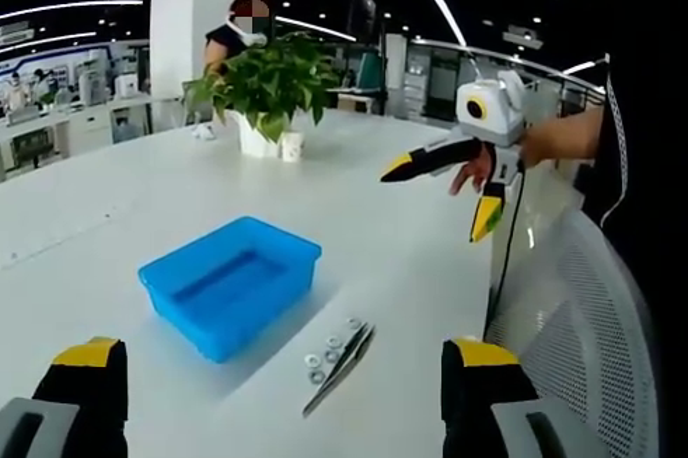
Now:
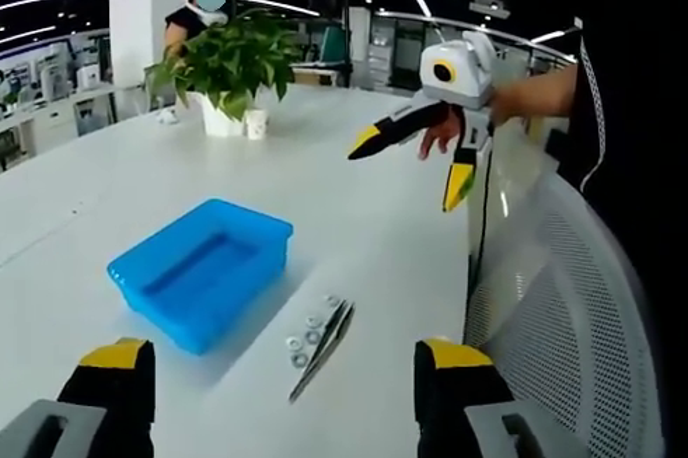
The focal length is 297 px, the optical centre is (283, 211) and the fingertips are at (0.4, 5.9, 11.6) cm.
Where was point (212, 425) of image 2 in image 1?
[226, 431]
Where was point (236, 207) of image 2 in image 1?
[267, 226]
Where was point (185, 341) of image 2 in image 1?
[208, 348]
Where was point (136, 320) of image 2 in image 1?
[162, 324]
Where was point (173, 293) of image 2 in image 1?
[200, 302]
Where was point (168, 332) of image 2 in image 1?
[192, 339]
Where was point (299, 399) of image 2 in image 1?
[312, 414]
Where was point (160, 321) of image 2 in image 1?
[185, 327]
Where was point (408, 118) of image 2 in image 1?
[441, 150]
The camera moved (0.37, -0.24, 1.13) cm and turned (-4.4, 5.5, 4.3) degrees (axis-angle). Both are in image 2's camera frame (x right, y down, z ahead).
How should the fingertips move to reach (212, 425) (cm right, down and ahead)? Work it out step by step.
In image 1: (226, 431)
Lens distortion: too large to triangulate
Estimated depth ≈ 17.6 cm
Right of the camera ≈ -5.3 cm
Down from the camera ≈ 16.1 cm
From the fingertips = (right, down, depth) − fingertips = (-5.3, 16.1, 17.6) − (0.4, 5.9, 11.6) = (-5.7, 10.2, 6.0) cm
Would the fingertips close on that exact spot? no
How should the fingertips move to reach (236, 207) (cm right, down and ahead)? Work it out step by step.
In image 1: (267, 226)
Lens distortion: small
Corrected for the turn = (267, 226) rotated by (4.4, -5.5, -4.3) degrees = (239, 205)
Shift in x = 239 − 236 = 3 px, too small to triangulate
Estimated depth ≈ 34.8 cm
Right of the camera = (x − centre x) × depth ÷ focal length = (236 − 283) × 34.8 ÷ 297 = -5.5 cm
Down from the camera = (y − centre y) × depth ÷ focal length = (207 − 211) × 34.8 ÷ 297 = -0.5 cm
From the fingertips = (right, down, depth) − fingertips = (-5.5, -0.5, 34.8) − (0.4, 5.9, 11.6) = (-5.9, -6.4, 23.2) cm
Would the fingertips close on that exact spot? no
